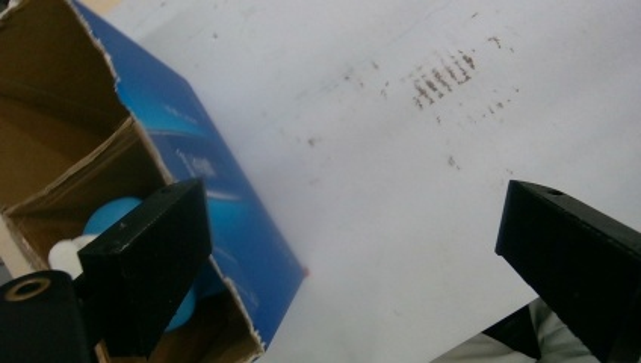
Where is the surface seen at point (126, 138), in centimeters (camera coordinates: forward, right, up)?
(19.3, -11.5, 2.6)

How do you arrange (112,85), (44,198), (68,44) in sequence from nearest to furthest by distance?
(44,198) < (68,44) < (112,85)

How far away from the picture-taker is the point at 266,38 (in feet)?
1.134

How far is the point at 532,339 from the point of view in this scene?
49.8 cm

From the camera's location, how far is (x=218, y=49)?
13.74 inches

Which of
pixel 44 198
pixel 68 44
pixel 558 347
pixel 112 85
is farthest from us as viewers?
pixel 558 347

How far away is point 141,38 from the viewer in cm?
35.5

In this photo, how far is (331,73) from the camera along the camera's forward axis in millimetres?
341

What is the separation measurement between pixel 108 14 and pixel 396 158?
351mm

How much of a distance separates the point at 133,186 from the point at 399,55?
0.276 meters

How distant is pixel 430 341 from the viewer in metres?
0.334

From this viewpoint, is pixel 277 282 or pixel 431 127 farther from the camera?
pixel 431 127

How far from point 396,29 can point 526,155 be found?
183 mm

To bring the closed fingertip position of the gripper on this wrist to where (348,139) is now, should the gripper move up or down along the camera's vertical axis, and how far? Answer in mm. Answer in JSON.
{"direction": "up", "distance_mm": 51}

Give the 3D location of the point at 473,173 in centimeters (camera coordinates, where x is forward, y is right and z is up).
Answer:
(33.1, 15.5, 0.9)

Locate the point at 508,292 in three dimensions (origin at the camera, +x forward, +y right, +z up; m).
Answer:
(0.329, 0.190, -0.112)

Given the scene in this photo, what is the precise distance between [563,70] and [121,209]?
1.325 feet

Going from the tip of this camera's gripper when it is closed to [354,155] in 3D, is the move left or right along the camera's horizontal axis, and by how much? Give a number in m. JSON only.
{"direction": "right", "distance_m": 0.025}

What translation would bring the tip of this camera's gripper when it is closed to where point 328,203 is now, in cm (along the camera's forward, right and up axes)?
(22.7, -0.1, -1.5)

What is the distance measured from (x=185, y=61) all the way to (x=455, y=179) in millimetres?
310

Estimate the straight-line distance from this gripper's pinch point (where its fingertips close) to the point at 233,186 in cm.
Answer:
19.3

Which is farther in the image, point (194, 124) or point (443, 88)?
point (443, 88)

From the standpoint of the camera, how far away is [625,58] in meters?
0.321

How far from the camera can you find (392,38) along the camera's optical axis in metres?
0.337

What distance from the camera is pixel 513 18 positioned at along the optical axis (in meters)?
0.329

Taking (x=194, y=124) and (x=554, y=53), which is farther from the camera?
(x=554, y=53)

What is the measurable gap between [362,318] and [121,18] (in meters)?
0.413
